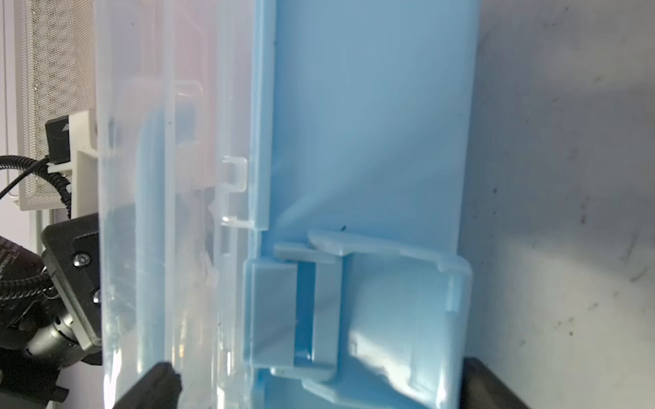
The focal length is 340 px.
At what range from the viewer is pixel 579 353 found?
0.125m

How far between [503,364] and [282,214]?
12.6 centimetres

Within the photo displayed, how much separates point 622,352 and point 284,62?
5.14 inches

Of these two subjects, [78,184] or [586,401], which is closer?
[586,401]

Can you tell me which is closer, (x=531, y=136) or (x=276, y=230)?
(x=276, y=230)

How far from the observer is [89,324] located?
0.185 metres

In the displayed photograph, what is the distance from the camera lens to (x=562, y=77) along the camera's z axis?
0.126 m

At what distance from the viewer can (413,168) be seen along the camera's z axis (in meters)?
0.090

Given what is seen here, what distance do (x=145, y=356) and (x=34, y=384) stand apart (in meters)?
0.225

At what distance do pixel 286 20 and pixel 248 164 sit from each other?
36 millimetres

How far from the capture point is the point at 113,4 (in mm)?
102

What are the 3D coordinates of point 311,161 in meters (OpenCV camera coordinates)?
(-0.004, -0.011, 0.089)

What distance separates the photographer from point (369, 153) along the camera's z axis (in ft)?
0.293

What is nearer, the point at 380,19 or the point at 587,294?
the point at 380,19

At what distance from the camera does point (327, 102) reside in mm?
87

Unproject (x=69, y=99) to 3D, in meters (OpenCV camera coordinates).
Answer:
(-0.408, -0.154, 0.514)

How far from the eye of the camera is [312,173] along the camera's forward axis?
0.292 feet
